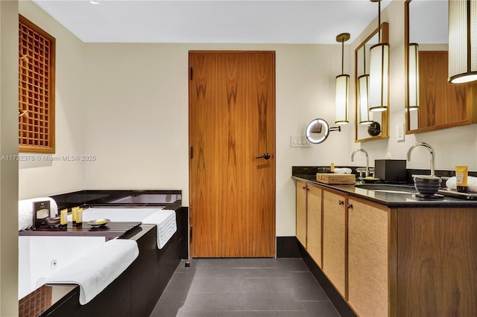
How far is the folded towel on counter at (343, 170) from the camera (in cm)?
235.2
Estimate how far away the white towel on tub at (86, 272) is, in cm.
105.5
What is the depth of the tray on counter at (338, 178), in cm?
176.3
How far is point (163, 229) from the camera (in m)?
1.97
